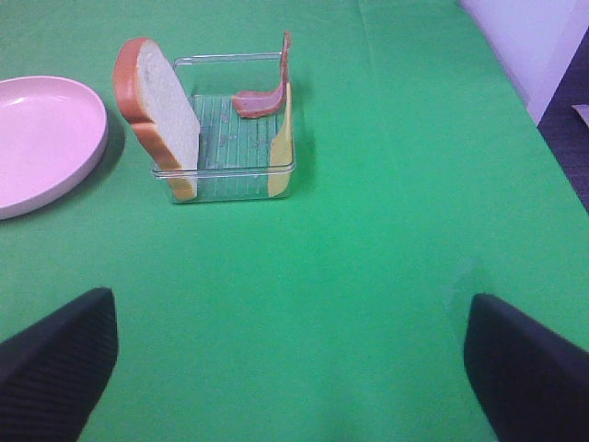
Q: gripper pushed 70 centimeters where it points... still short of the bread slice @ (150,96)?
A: no
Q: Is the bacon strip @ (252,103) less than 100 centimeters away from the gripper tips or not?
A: yes
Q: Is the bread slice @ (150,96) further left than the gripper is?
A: yes
